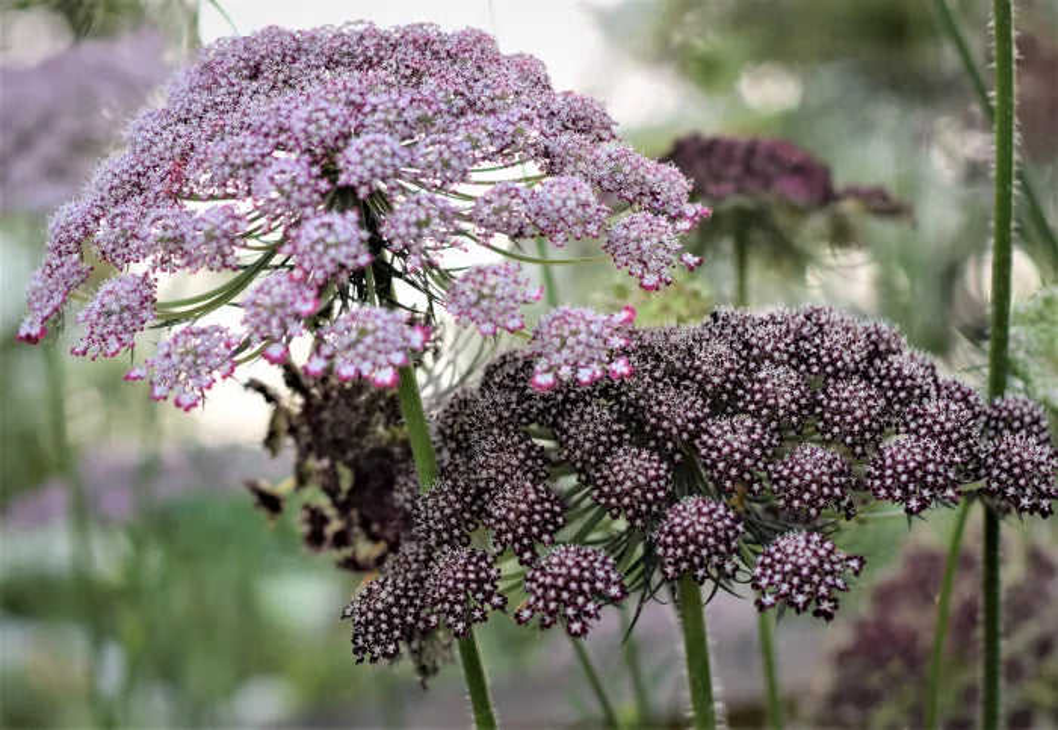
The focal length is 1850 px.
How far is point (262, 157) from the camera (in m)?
0.27
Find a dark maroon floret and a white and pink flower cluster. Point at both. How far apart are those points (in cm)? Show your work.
Dark maroon floret: pixel (803, 573), depth ≈ 27.4 cm
White and pink flower cluster: pixel (357, 206), depth ≈ 27.9 cm
Offset in the image plane ≈ 8.6 cm
Depth offset = 27.9 − 27.4 = 0.5 cm
Distance = √(offset in the image plane² + depth offset²) = √(8.6² + 0.5²) = 8.6 cm
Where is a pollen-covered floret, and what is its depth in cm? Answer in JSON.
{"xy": [366, 345], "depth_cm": 26.0}
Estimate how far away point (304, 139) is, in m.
0.27
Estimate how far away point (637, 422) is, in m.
0.30
